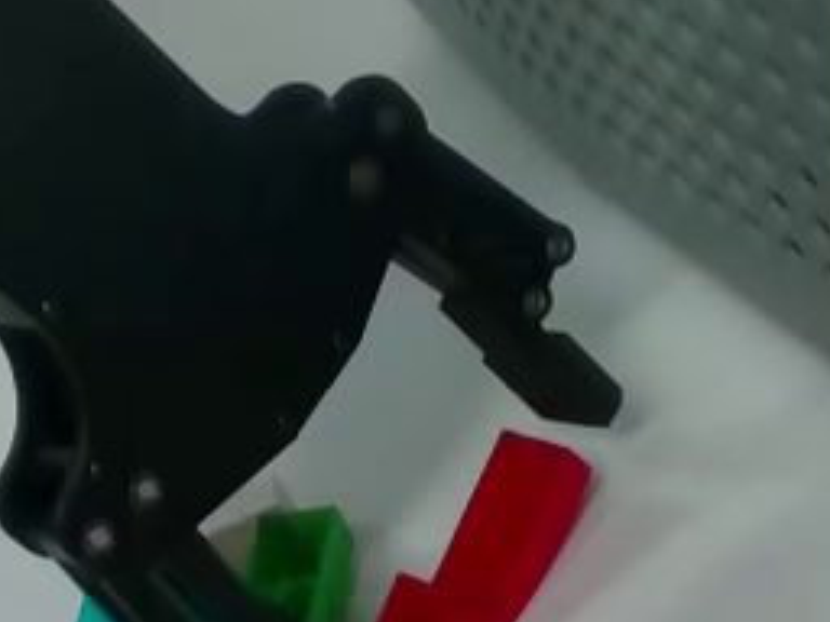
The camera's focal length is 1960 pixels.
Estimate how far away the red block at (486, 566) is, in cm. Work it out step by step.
Actual size ≈ 1.6 cm
Opposite edges: (453, 542), (529, 597)
Apparent size = √((529 - 453)² + (597 - 542)²) = 94 px
Depth = focal length · actual size / apparent size = 1960 · 1.6 / 94 = 33.4 cm
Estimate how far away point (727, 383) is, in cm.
34.9
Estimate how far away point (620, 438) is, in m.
0.350
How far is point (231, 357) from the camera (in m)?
0.273
